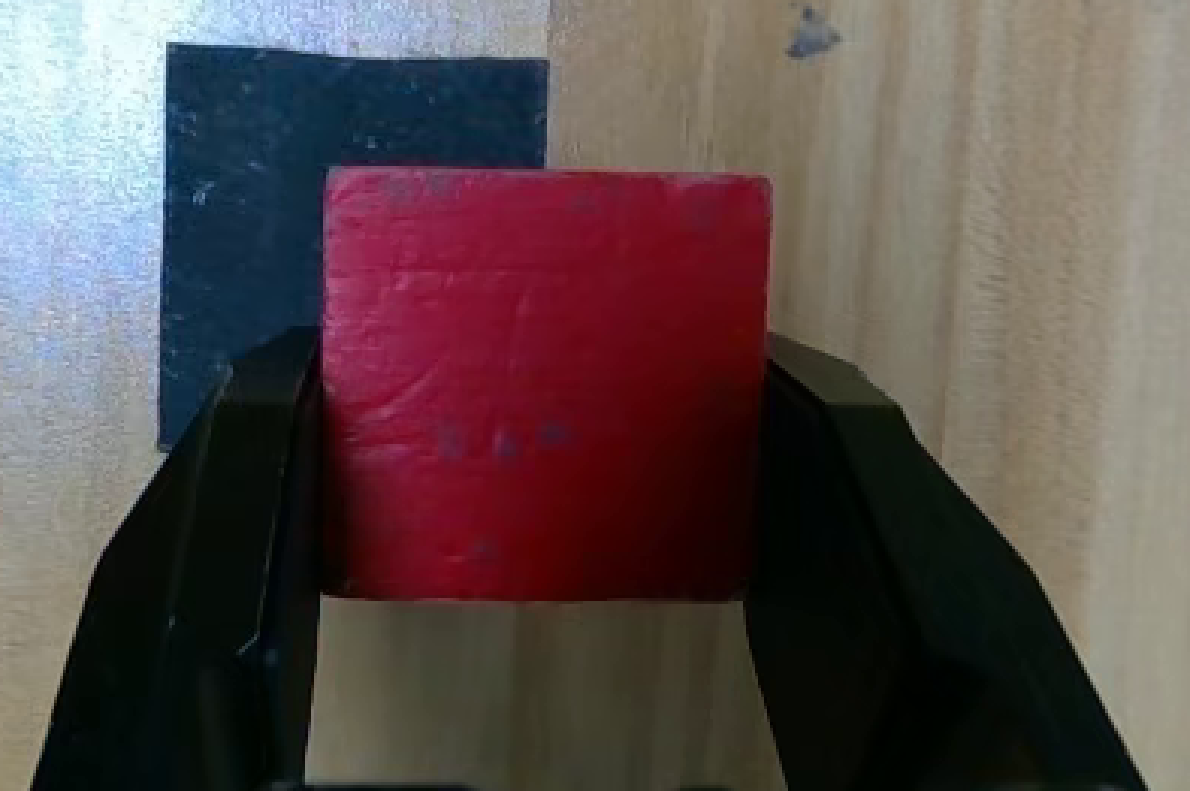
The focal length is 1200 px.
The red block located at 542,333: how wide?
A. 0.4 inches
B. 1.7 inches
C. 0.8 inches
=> B
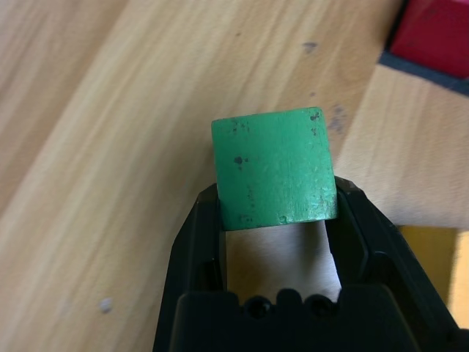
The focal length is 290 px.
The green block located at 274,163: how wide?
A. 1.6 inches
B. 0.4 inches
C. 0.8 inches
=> A
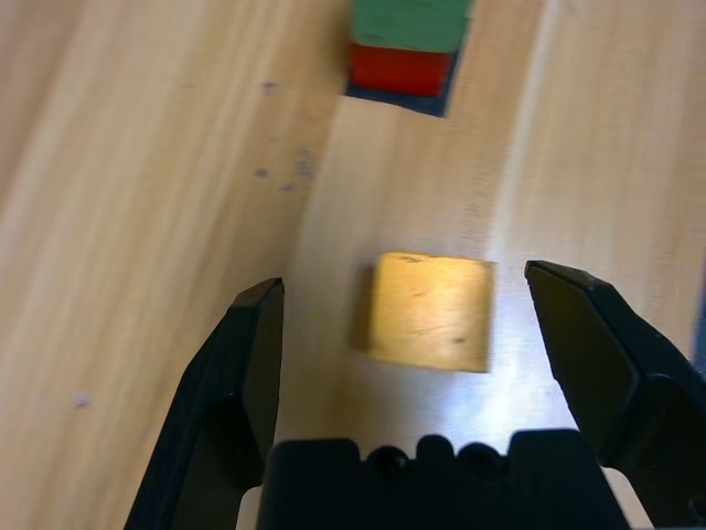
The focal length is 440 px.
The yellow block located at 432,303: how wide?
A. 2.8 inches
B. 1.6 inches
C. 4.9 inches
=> B
